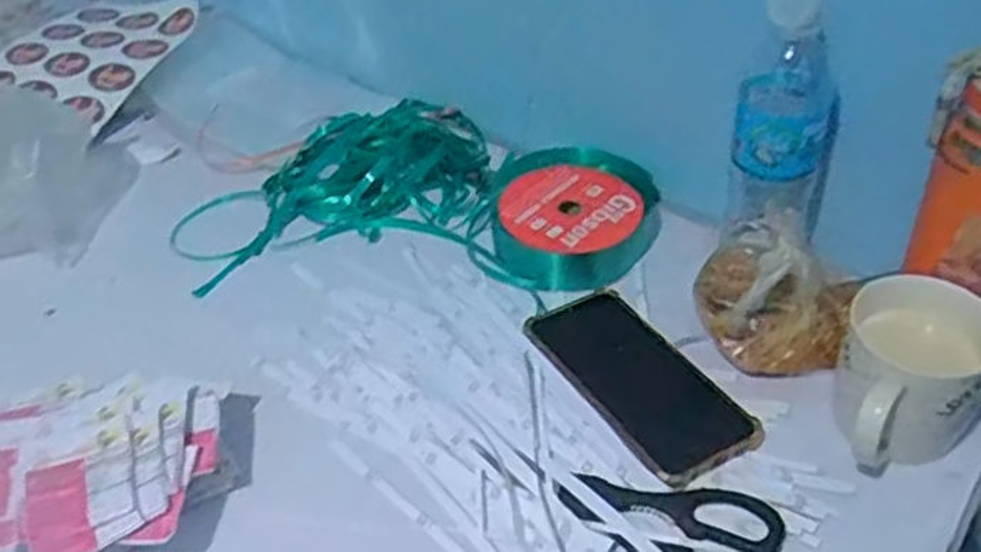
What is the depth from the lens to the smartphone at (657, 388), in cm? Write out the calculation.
Opposite edges: (551, 310), (724, 463)
True span across the view ≈ 15.5 cm
Apparent span = √((724 − 551)² + (463 − 310)²) = 231 px
Focal length ≈ 880 px
Depth = focal length × true span ÷ apparent span = 880 × 15.5 ÷ 231 = 59.0 cm
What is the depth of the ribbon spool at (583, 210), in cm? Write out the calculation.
Opposite edges: (490, 218), (660, 218)
True span across the view ≈ 13.7 cm
Apparent span = 660 − 490 = 170 px
Depth = focal length × true span ÷ apparent span = 880 × 13.7 ÷ 170 = 70.9 cm
